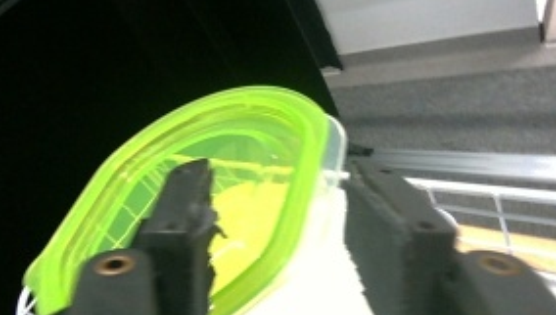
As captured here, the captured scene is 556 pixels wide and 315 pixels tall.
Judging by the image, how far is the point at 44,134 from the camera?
3.451 feet

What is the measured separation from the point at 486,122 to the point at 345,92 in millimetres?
602

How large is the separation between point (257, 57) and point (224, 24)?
155 millimetres

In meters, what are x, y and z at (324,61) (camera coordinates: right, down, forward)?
(0.207, -0.445, 2.014)

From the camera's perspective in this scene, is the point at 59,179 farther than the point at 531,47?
No

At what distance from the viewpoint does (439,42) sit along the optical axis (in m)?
1.736

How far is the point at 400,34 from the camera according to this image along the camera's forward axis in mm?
1778

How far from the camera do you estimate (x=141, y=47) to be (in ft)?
4.104

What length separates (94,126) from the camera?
1.153 meters

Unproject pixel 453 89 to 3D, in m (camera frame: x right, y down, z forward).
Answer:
(0.626, -0.246, 1.592)

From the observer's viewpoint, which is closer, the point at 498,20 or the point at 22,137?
the point at 22,137

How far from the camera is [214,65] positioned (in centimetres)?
144.9

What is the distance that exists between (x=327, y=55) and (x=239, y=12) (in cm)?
73.1

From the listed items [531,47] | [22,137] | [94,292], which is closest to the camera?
[94,292]

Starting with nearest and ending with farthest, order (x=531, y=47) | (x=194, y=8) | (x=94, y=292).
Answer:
(x=94, y=292)
(x=194, y=8)
(x=531, y=47)

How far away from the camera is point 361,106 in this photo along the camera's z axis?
69.24 inches

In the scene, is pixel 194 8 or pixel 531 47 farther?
pixel 531 47

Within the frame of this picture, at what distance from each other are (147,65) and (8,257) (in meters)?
0.653

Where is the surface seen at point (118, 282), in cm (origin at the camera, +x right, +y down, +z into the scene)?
(-2.5, 2.0, 6.4)

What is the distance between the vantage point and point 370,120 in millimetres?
1677

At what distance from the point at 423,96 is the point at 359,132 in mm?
265

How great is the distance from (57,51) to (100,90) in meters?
0.149

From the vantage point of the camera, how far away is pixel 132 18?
121.1 centimetres
